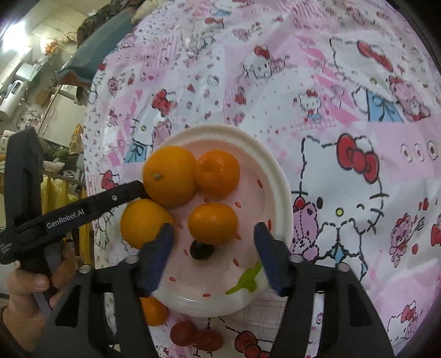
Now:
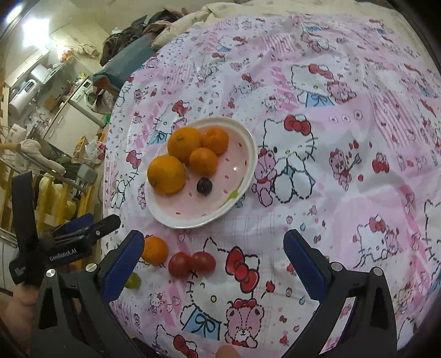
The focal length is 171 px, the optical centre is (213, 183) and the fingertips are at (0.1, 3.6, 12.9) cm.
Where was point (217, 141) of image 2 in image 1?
[222, 182]
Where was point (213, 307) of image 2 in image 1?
out of view
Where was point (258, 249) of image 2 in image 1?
[274, 338]
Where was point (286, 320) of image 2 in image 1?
out of view
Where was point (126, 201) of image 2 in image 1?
[111, 244]
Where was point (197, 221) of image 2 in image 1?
[197, 306]
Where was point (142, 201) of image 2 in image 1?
[128, 247]
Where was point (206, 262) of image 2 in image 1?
[211, 342]
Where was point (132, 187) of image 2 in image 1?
[114, 225]
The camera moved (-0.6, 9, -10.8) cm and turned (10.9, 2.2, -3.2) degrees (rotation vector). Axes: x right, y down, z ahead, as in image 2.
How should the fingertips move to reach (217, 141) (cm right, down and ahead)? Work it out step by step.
In image 1: (222, 182)
Lens distortion: small
With the camera's turn undone = (222, 182) rotated by (-10.9, -2.2, 3.2) degrees = (215, 215)
Disparity in y = 215 − 141 = 74 px
Pixels from centre = 215 − 183 = 32 px
Depth = (focal length × move down − pixels from centre × move ahead) / disparity = (171 × 9 − 32 × (-10.8)) / 74 = (1539 − (-345.6)) / 74 = 1884.6 / 74 = 25.5 cm
Right of the camera = (x − centre x) × depth / focal length = (217 − 213) × 25.5 / 171 = 0.6 cm
Down from the camera = (y − centre y) × depth / focal length = (141 − 183) × 25.5 / 171 = -6.3 cm
Offset = (right, down, depth) − fingertips = (0.6, -6.3, 25.5) − (0.1, 3.6, 12.9) = (0.5, -9.9, 12.6) cm
Would the fingertips close on that exact spot? no
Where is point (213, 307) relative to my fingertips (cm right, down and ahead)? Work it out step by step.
In image 1: out of view, so can't triangulate
Depth ≈ 16.4 cm
Right of the camera ≈ 0.0 cm
Down from the camera ≈ 14.7 cm
Offset = (right, down, depth) − fingertips = (0.0, 14.7, 16.4) − (0.1, 3.6, 12.9) = (-0.1, 11.1, 3.5) cm
Would the fingertips close on that exact spot? no
